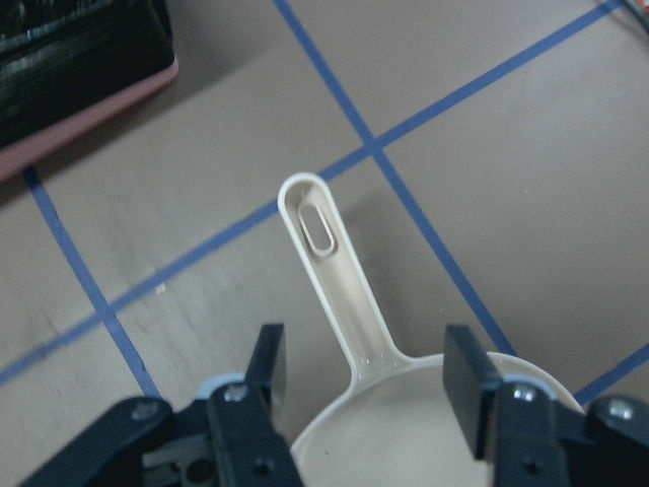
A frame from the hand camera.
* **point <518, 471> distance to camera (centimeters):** 7.9
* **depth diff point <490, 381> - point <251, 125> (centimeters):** -25.8
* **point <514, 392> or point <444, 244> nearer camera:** point <514, 392>
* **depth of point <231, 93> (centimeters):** 37.3
